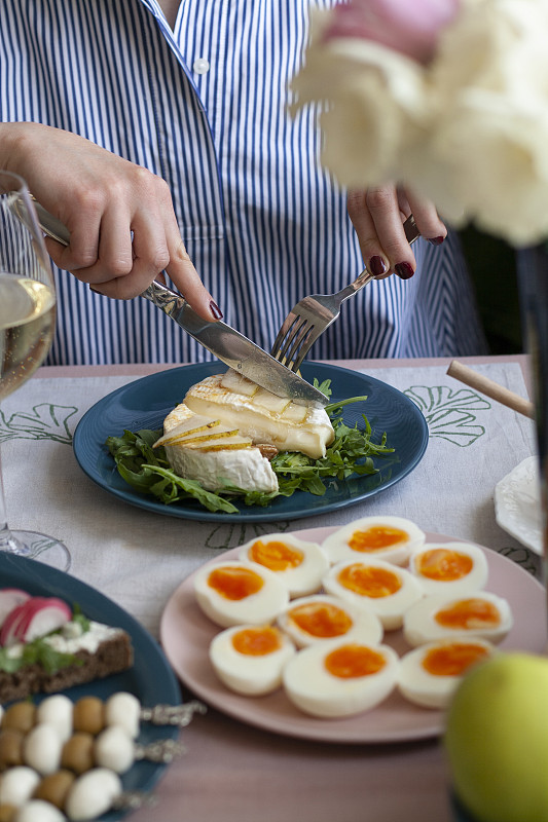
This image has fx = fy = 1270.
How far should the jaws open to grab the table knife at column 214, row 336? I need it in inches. Approximately 0.7 inches.
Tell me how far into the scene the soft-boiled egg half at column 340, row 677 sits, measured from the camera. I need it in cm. Approximately 55.1 centimeters.
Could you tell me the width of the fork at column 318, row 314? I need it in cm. Approximately 2.5 centimeters.
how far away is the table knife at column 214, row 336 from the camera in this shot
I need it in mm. Approximately 796 millimeters.
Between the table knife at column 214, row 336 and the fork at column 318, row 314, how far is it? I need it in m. Approximately 0.077 meters.
